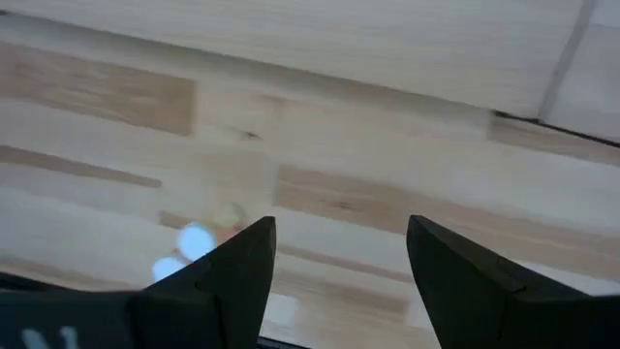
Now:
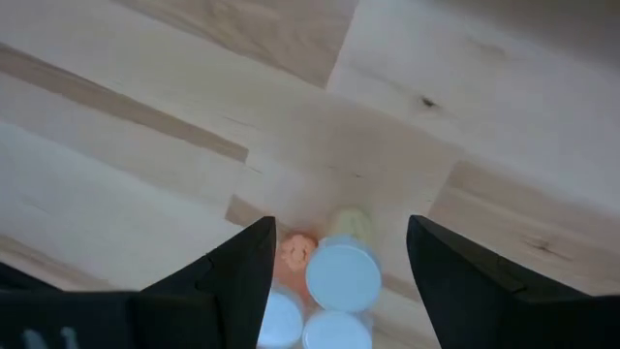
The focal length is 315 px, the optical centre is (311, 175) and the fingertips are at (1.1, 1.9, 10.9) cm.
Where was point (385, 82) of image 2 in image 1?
[222, 127]
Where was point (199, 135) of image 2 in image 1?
[127, 177]
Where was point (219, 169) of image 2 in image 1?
[147, 195]
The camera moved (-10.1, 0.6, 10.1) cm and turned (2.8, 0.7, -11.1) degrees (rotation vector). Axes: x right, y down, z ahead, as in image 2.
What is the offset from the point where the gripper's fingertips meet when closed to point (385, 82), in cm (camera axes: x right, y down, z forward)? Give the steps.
Match in image 1: (222, 127)
Lens distortion: small
Corrected for the turn = (222, 127) rotated by (-2.8, -0.7, 11.1) degrees = (228, 126)
Shift in x = 228 - 385 = -157 px
Pixels from centre = 228 - 311 = -83 px
Depth = (focal length * move right - pixels from centre * move ahead) / shift = (315 * (-10.1) - (-83) * 10.1) / (-157) = (-3181.5 - (-838.3)) / (-157) = -2343.2 / (-157) = 14.9 cm
Right of the camera = (x - centre x) * depth / focal length = (385 - 311) * 14.9 / 315 = 3.5 cm
Down from the camera = (y - centre y) * depth / focal length = (82 - 175) * 14.9 / 315 = -4.4 cm
Offset = (right, down, depth) - fingertips = (3.5, -4.4, 14.9) - (1.1, 1.9, 10.9) = (2.4, -6.3, 4.0) cm
Would closing now pinch that exact spot? no
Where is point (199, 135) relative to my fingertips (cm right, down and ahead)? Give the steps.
Match in image 1: (127, 177)
Lens distortion: small
Corrected for the turn = (127, 177) rotated by (-2.8, -0.7, 11.1) degrees = (124, 156)
Shift in x = 124 - 199 = -75 px
Pixels from centre = 124 - 311 = -187 px
Depth = (focal length * move right - pixels from centre * move ahead) / shift = (315 * (-10.1) - (-187) * 10.1) / (-75) = (-3181.5 - (-1888.7)) / (-75) = -1292.8 / (-75) = 17.2 cm
Right of the camera = (x - centre x) * depth / focal length = (199 - 311) * 17.2 / 315 = -6.1 cm
Down from the camera = (y - centre y) * depth / focal length = (135 - 175) * 17.2 / 315 = -2.2 cm
Offset = (right, down, depth) - fingertips = (-6.1, -2.2, 17.2) - (1.1, 1.9, 10.9) = (-7.2, -4.1, 6.3) cm
Would closing now pinch that exact spot? no
